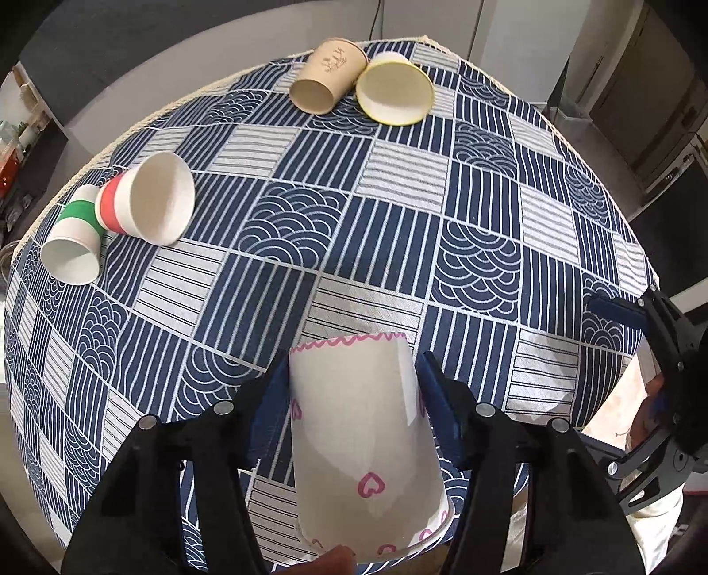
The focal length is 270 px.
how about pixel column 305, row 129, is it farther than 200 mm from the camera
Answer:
yes
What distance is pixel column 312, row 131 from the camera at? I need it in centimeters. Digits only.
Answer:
23.8
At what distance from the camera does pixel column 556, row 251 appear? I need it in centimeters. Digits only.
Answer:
19.8
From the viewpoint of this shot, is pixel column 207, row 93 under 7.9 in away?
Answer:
no
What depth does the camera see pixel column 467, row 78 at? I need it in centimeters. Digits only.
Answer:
26.6
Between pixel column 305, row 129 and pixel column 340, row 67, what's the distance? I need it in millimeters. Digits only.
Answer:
80
